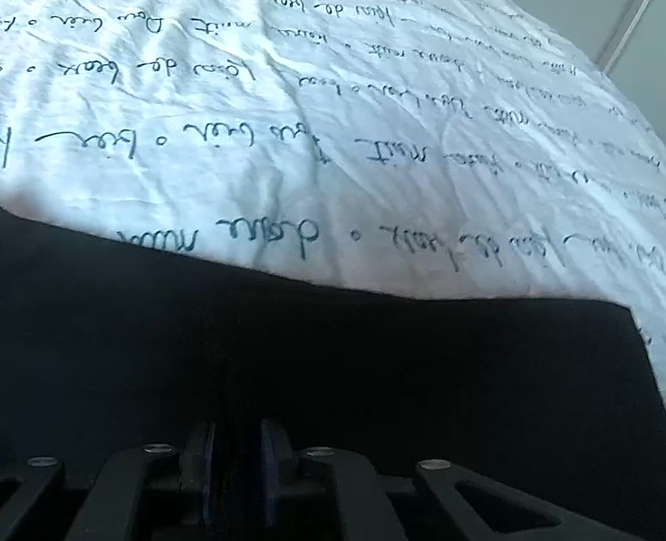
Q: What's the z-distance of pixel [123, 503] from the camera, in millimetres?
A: 71
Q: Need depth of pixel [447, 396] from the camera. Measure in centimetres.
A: 18.2
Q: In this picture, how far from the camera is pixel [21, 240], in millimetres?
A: 163
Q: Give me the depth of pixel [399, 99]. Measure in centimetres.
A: 32.9
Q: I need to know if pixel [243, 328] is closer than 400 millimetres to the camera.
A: Yes
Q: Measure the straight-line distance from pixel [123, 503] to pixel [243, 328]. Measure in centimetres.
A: 9.9
